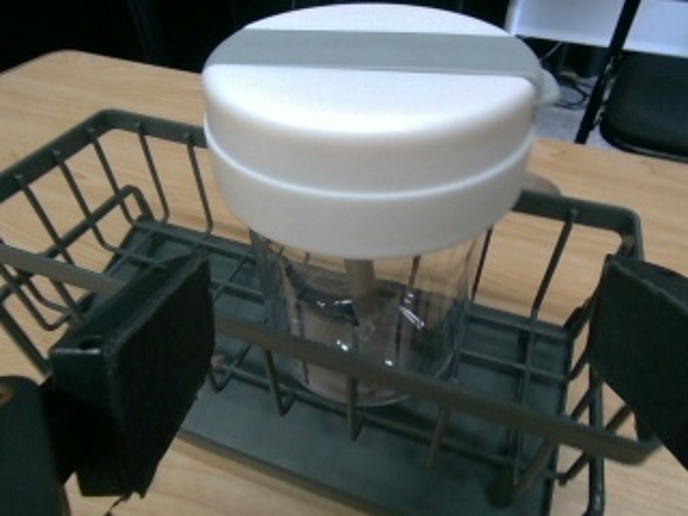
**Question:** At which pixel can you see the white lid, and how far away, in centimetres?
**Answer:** (368, 110), 8.9 centimetres

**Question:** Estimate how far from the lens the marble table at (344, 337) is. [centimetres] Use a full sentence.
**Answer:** I'd need a view that shows the marble table, and this one doesn't.

